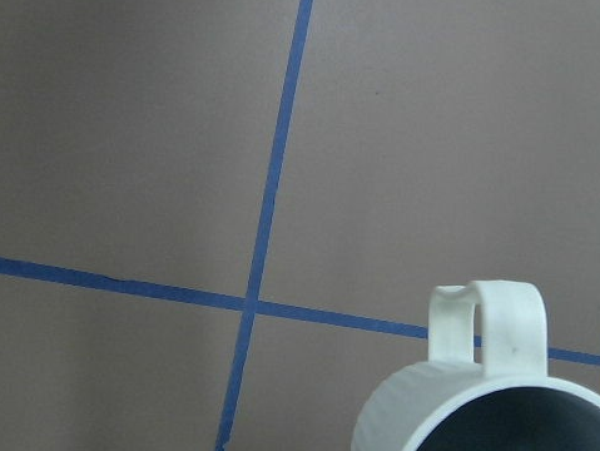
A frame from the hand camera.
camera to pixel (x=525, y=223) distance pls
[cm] Estimated at 53.2 cm.
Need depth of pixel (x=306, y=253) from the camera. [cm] Its depth is about 45.1 cm.
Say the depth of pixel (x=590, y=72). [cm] Approximately 56.3 cm.
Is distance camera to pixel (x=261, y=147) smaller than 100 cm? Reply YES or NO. YES
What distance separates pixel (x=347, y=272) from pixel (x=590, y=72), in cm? I'd say 32.9 cm.
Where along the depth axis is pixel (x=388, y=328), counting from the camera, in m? Pixel (x=388, y=328) sits about 0.477 m away.
